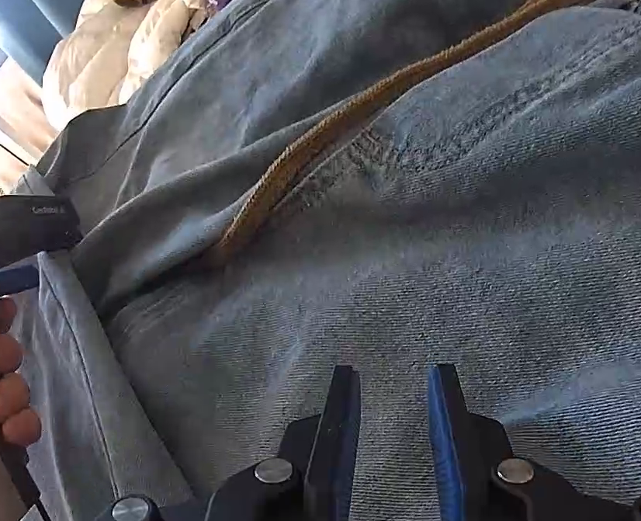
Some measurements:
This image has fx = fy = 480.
Prompt: Would you say pixel (545, 164) sits under 0.055 m away from the camera? (Y/N)
Response: N.

Prompt: Would you say pixel (520, 300) sits under 0.08 m away from the camera? (Y/N)
Response: N.

Prompt: Would you say pixel (382, 293) sits under 0.2 m away from the camera? (Y/N)
Response: Y.

Prompt: Would you say pixel (240, 369) sits under 0.076 m away from the camera? (Y/N)
Response: N.

Prompt: Would you say pixel (479, 311) sits under 0.05 m away from the camera? (Y/N)
Response: N.

Prompt: Would you say pixel (26, 51) sits under 2 m away from the camera? (Y/N)
Response: Y.

Prompt: Work out how far pixel (382, 293) is from pixel (545, 164). Answer in metres. Reply in plain English.
Response: Straight-line distance, pixel (382, 293) to pixel (545, 164): 0.064 m.

Prompt: Pixel (547, 448) — depth (metres)? Reply in plain English.
Response: Relative to the camera, pixel (547, 448) sits at a depth of 0.097 m.

